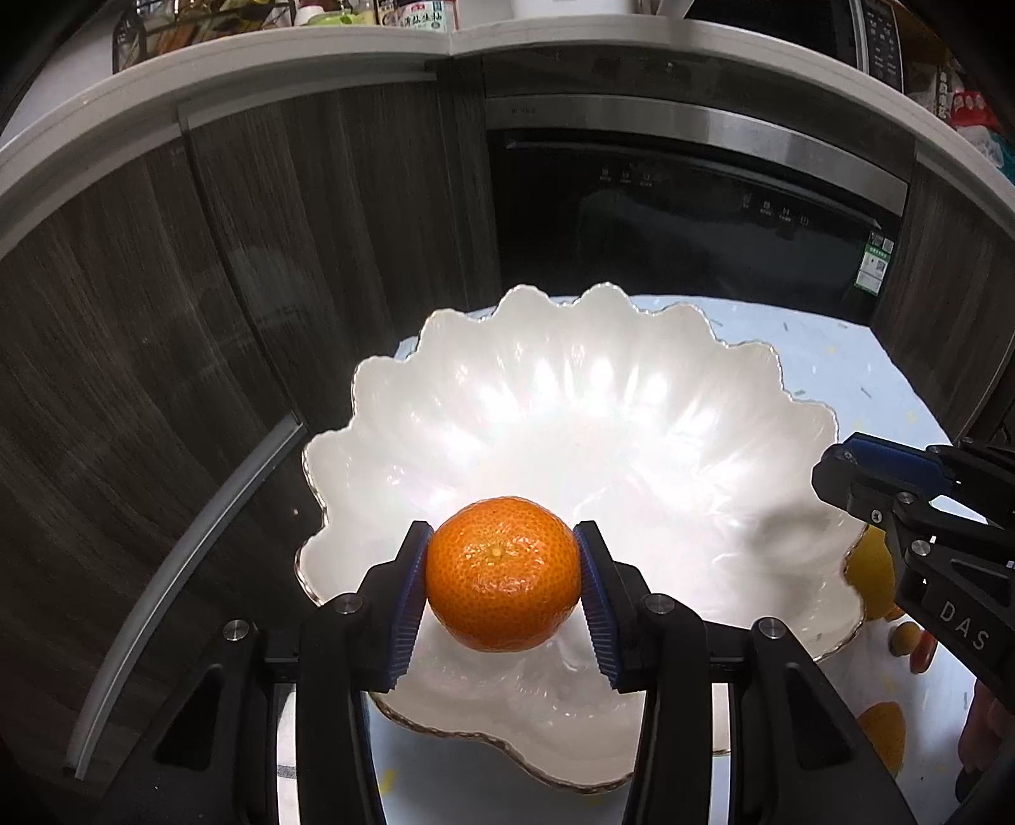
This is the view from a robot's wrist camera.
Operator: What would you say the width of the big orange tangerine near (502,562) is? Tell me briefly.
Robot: Best guess: 1.6 inches.
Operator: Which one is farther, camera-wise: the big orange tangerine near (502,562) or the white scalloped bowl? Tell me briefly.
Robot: The white scalloped bowl, by depth.
